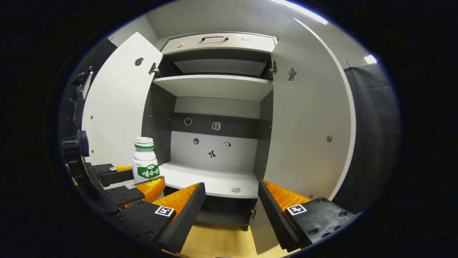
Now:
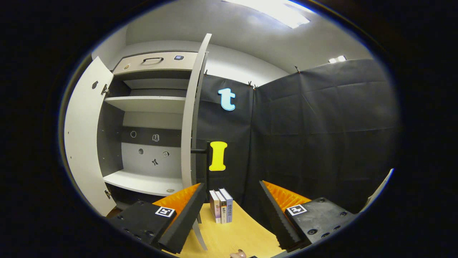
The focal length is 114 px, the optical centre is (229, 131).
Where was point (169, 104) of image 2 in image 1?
[239, 86]
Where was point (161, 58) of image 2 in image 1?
[226, 38]
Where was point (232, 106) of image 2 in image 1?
hidden
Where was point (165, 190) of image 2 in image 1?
[229, 189]
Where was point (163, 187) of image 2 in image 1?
[224, 185]
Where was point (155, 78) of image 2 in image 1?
[217, 58]
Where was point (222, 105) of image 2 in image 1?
hidden
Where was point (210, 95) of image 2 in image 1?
hidden
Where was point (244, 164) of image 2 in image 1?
hidden
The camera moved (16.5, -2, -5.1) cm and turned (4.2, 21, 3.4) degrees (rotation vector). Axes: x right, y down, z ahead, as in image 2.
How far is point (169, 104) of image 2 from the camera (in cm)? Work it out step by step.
In image 1: (239, 86)
Lens distortion: too large to triangulate
Depth: about 47.1 cm
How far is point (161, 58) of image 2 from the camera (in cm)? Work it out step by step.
In image 1: (226, 38)
Lens distortion: too large to triangulate
Depth: about 37.2 cm
